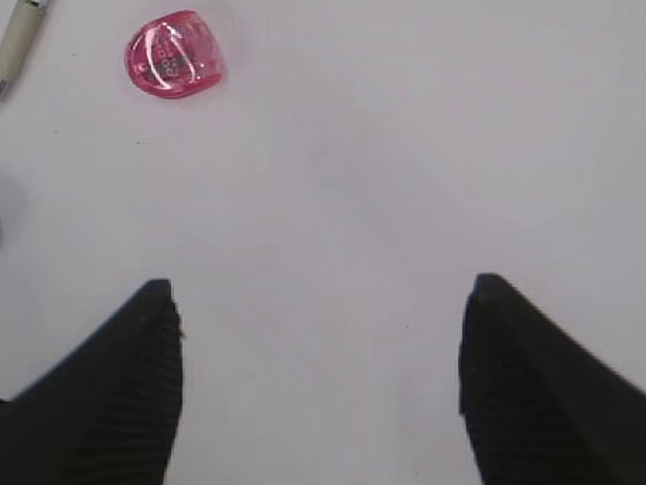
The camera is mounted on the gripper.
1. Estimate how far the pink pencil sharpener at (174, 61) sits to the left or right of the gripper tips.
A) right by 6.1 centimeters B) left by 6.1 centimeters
B) left by 6.1 centimeters
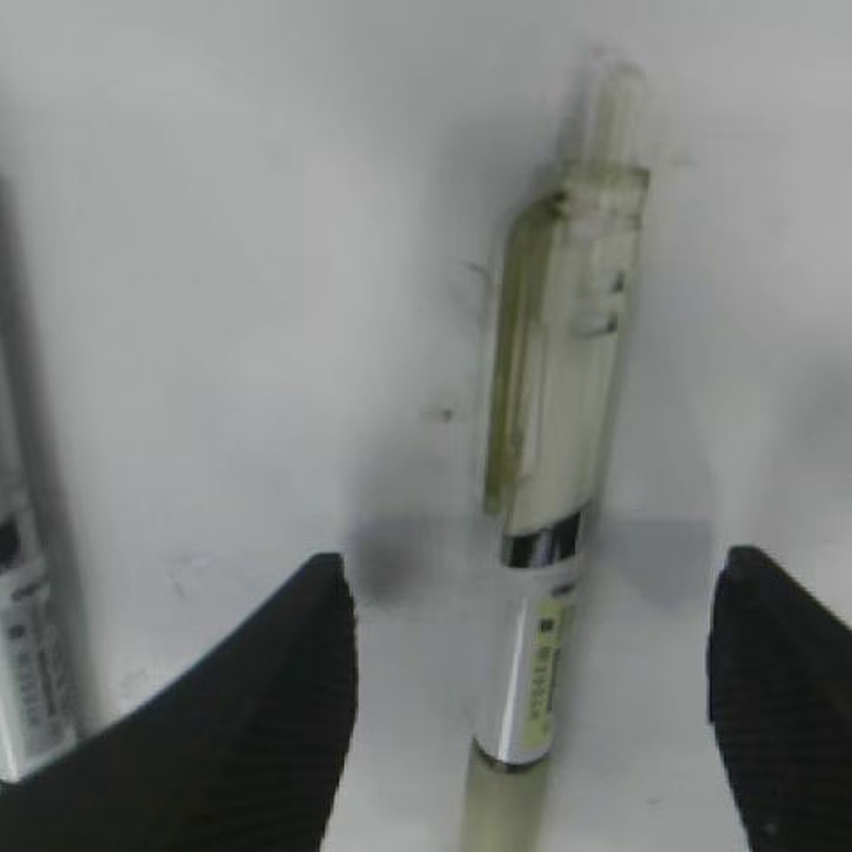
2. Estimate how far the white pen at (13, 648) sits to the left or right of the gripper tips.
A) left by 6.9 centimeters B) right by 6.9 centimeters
A) left by 6.9 centimeters
